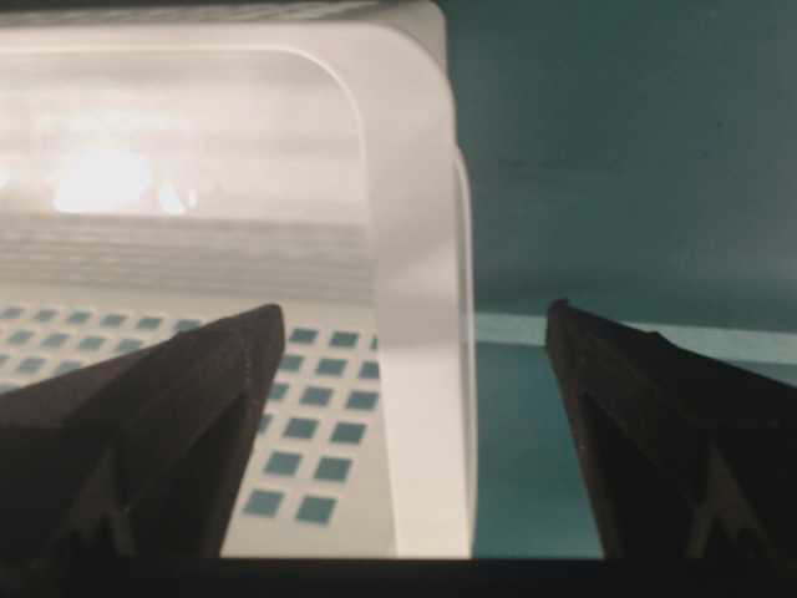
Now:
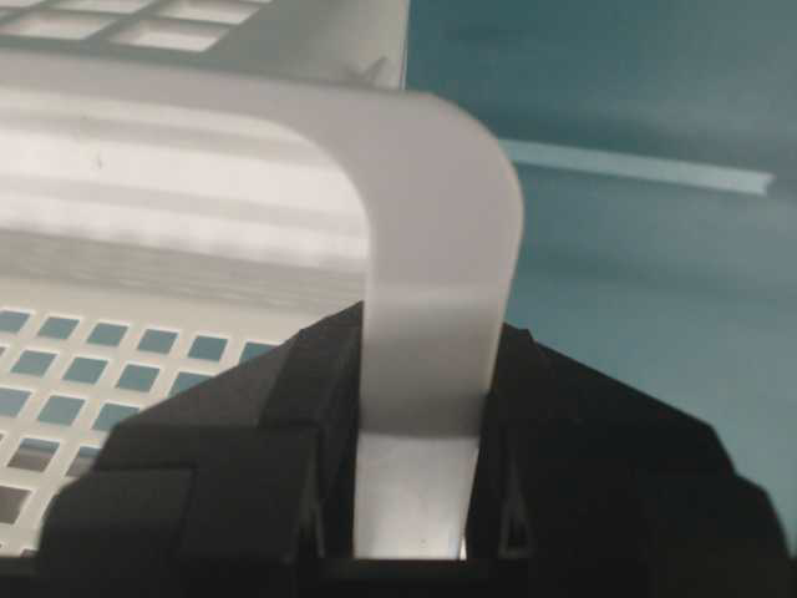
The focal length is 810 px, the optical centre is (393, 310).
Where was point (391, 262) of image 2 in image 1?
moved
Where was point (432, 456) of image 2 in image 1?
out of view
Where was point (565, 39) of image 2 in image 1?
[628, 166]
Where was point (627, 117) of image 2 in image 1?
[749, 274]
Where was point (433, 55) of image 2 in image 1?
hidden
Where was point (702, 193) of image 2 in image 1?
out of view
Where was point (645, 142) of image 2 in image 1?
[787, 309]
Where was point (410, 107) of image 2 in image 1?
moved
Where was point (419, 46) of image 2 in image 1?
hidden
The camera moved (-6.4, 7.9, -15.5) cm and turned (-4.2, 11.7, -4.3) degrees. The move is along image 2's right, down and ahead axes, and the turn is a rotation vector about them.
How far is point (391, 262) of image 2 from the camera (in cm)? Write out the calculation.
In image 1: it moved, so can't triangulate
Depth ≈ 10.7 cm
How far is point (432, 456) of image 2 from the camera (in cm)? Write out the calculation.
In image 1: out of view, so can't triangulate
Depth ≈ 12.4 cm
